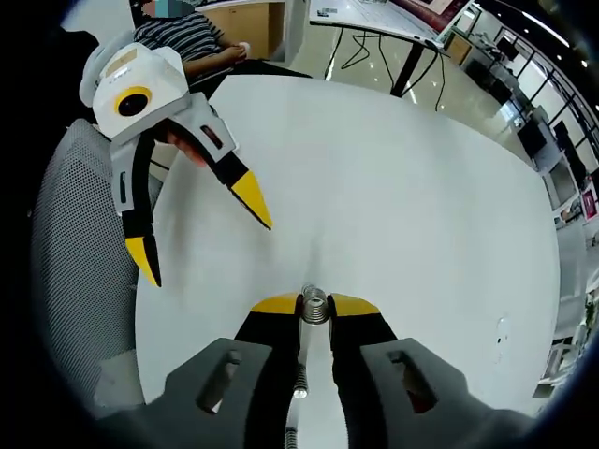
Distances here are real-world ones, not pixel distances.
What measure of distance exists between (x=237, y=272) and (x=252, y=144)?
0.590ft

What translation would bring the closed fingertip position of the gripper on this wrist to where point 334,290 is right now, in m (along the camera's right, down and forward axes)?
(0.027, 0.018, 0.079)

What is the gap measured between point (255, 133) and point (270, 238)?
16.7 centimetres

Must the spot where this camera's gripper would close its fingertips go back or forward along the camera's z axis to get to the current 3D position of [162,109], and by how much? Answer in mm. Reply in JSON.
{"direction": "back", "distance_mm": 25}

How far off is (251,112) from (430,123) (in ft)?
1.18

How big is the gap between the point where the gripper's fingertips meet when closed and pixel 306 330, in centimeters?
8.2

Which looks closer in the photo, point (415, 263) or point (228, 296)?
point (228, 296)

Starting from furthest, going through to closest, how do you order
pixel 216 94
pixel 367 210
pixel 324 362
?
pixel 216 94 → pixel 367 210 → pixel 324 362

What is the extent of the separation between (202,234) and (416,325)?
0.28 meters

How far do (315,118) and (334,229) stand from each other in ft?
0.62

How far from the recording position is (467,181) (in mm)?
286

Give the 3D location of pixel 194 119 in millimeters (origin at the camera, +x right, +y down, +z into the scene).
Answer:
(-88, -77, 125)

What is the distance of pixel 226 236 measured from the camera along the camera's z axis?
21.5 centimetres

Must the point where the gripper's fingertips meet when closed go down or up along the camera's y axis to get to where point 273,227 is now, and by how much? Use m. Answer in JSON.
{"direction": "up", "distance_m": 0.050}

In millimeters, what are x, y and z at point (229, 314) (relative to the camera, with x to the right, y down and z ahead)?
(-81, 104, 181)

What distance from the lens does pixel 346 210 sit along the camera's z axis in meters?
0.24

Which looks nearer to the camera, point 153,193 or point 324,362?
point 324,362

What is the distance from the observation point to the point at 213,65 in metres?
0.53

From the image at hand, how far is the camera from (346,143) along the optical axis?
28.4 cm

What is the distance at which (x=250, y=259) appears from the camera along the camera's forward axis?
20.8 cm

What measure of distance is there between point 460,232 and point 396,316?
0.18 meters

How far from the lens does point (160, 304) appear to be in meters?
0.17

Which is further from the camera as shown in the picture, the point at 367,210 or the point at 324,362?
the point at 367,210

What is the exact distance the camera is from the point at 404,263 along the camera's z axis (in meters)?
0.22

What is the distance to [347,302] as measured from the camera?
9.8 centimetres

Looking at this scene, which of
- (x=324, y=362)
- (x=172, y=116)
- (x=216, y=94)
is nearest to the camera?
(x=172, y=116)

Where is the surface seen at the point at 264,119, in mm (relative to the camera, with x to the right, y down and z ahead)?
(-68, -159, 290)
